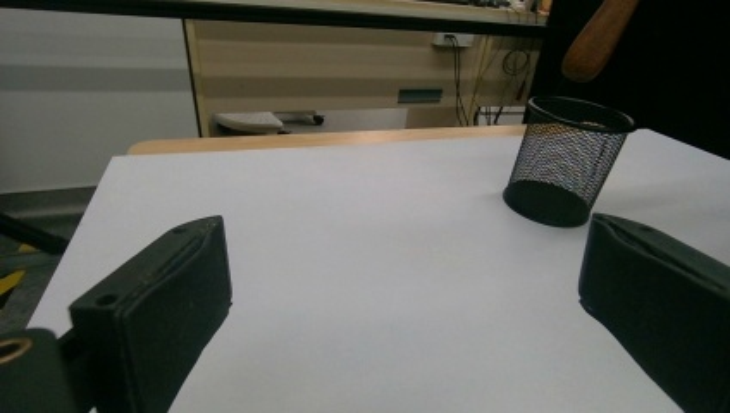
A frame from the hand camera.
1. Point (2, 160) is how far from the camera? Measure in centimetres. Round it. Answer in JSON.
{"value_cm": 117}
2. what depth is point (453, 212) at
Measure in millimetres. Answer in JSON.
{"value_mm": 350}
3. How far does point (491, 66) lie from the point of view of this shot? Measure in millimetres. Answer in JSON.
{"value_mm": 1635}
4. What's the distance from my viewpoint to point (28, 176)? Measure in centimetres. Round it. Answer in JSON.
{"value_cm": 122}
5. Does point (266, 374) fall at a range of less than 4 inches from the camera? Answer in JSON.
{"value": false}
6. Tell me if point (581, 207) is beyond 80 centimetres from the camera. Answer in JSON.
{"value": false}
